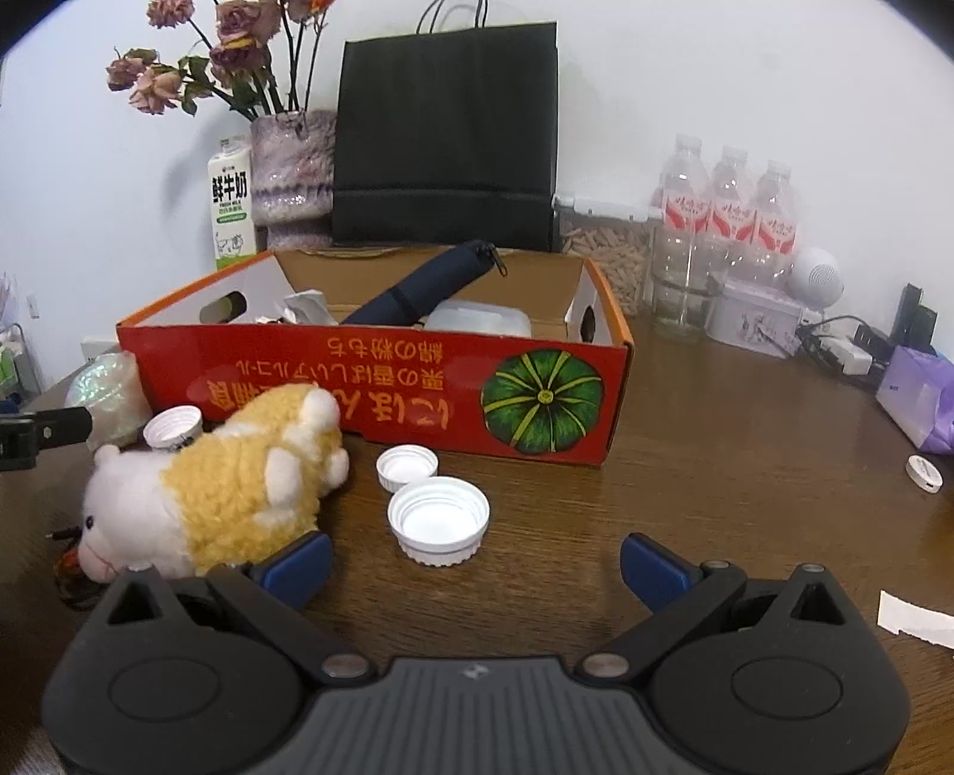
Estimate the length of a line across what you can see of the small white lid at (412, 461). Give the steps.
True size ≈ 3.1 cm
Endpoints: (379, 477), (433, 452)
Apparent size = √((433 − 379)² + (477 − 452)²) = 60 px
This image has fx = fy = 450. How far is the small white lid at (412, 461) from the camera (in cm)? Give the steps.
Depth = focal length × true size ÷ apparent size = 450 × 3.1 ÷ 60 = 23.2 cm
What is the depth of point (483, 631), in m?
0.15
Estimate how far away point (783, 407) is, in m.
0.31
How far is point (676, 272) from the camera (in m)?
0.42
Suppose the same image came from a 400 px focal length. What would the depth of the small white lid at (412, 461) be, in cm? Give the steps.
Depth = focal length × true size ÷ apparent size = 400 × 3.1 ÷ 60 = 20.7 cm
